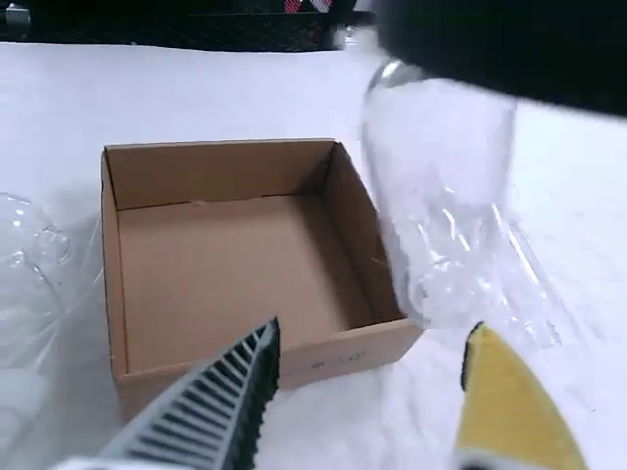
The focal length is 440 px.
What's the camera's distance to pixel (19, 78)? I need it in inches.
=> 14.1 in.
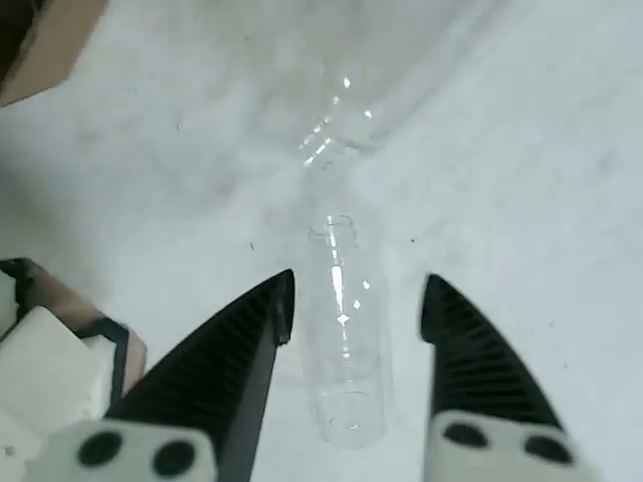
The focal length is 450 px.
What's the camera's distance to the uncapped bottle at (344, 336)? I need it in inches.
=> 9.0 in.
